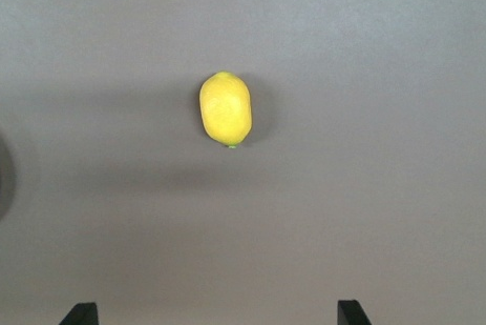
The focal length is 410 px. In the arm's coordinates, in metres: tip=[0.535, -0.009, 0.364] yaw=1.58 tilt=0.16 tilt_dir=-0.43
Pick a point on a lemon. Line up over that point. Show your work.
Lemon: at (224, 94)
Spot straight below the gripper: (254, 131)
Error right in the picture ≈ -0.031 m
Error up in the picture ≈ 0.053 m
Picture right, in the arm's axes = (cos(yaw), sin(yaw)) = (cos(1.58), sin(1.58)) = (-0.009, 1.000)
Picture up, in the arm's axes = (-sin(yaw), cos(yaw)) = (-1.000, -0.009)
Move = error right · picture right + error up · picture up = -0.031 · (-0.009, 1.000) + 0.053 · (-1.000, -0.009) = (-0.053, -0.031) m
Target = tip + move = (0.535, -0.009) + (-0.053, -0.031) = (0.482, -0.040) m
Length of the move = √((-0.053)² + (-0.031)²) = 0.061 m
Already lined up (within 0.02 m)? 0.061 ≥ 0.02, so no
